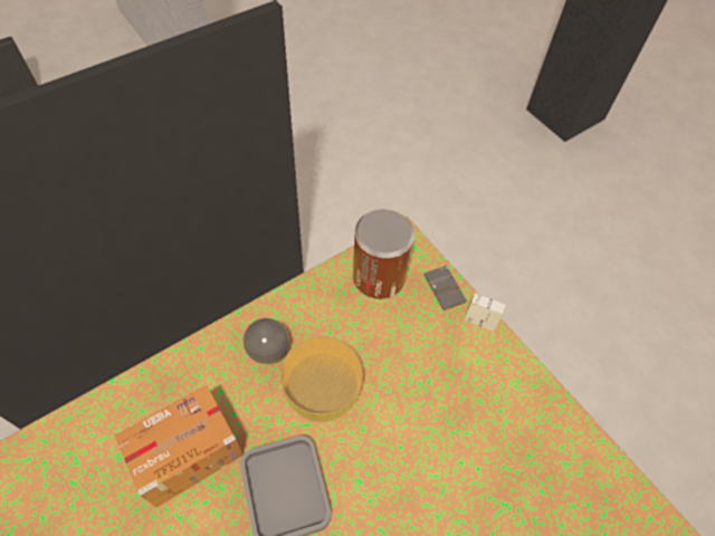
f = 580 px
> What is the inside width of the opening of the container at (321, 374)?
0.094 metres
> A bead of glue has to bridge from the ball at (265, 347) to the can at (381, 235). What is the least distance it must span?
0.117 metres
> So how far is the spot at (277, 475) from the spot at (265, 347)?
0.144 metres
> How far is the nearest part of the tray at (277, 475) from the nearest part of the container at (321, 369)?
0.021 metres
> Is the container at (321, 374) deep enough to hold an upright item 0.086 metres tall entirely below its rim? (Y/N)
N
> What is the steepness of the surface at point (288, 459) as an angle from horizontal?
0°
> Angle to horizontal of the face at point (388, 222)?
0°
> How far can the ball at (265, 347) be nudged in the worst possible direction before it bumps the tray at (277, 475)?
0.095 metres
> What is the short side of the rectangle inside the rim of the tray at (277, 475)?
0.075 metres
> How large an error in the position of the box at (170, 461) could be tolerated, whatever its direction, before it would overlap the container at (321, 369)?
0.071 metres
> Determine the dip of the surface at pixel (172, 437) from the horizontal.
0°
